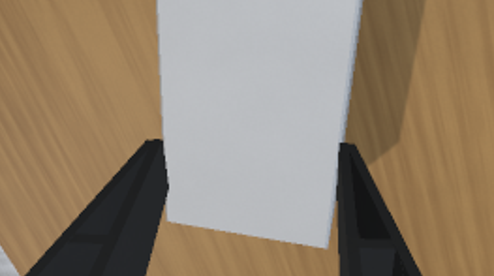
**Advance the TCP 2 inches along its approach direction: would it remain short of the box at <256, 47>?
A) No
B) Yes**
A)

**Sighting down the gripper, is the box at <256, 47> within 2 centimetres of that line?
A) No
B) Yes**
B)

